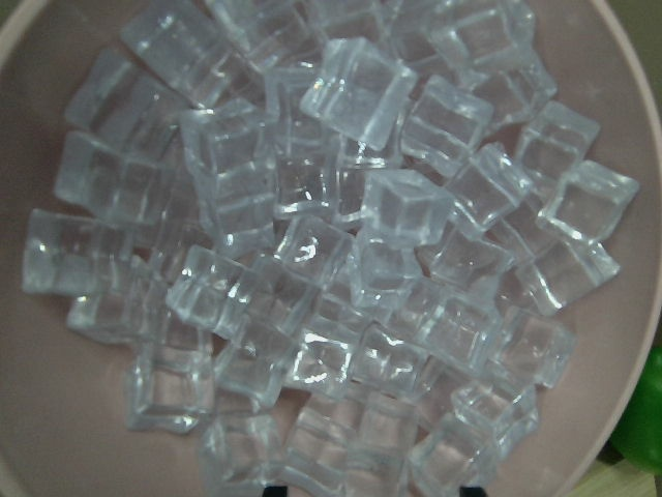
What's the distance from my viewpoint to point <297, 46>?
15.5 cm
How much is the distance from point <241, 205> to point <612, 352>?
14.9 cm
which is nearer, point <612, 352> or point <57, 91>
point <57, 91>
